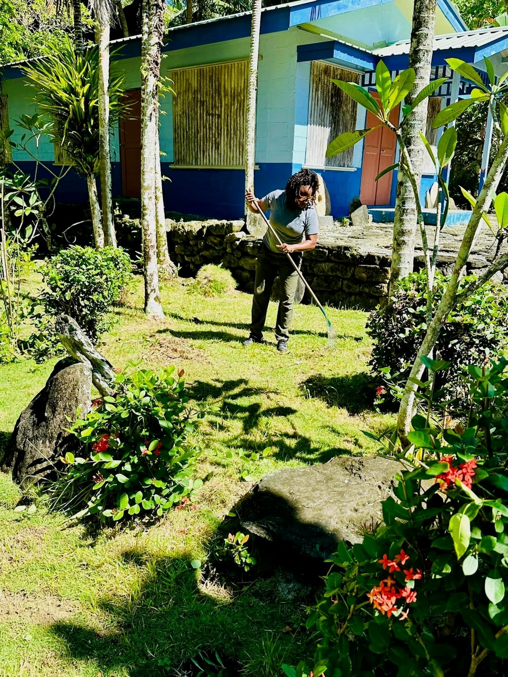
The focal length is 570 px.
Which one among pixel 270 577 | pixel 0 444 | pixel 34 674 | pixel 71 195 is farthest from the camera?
pixel 71 195

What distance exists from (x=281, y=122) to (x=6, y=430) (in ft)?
23.6

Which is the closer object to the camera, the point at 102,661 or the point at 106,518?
the point at 102,661

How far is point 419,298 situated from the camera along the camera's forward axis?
448 centimetres

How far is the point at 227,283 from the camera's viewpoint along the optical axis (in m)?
8.75

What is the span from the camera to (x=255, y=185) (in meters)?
10.1

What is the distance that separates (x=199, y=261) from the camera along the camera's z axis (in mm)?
9617

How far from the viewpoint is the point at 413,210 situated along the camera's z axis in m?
4.40

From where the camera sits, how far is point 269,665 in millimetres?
2266

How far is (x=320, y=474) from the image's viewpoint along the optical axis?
3.21 metres

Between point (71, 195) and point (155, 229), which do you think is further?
point (71, 195)

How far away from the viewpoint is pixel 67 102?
343 inches

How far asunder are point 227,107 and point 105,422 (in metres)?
8.44

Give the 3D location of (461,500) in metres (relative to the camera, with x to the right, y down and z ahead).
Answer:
(0.47, 0.37, 1.30)

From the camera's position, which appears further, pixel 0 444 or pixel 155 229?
pixel 155 229

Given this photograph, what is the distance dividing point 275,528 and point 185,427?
0.77 m

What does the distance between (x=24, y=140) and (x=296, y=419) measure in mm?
13589

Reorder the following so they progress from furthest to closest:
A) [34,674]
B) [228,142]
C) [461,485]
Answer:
1. [228,142]
2. [34,674]
3. [461,485]

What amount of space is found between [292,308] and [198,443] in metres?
2.41

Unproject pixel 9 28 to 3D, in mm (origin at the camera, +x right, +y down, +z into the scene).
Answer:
(-4978, -6316, 11586)

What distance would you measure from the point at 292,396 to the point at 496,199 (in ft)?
10.5

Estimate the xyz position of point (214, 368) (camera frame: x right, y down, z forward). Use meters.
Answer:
(-0.38, 0.29, 5.49)

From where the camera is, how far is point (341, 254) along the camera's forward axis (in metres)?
7.82
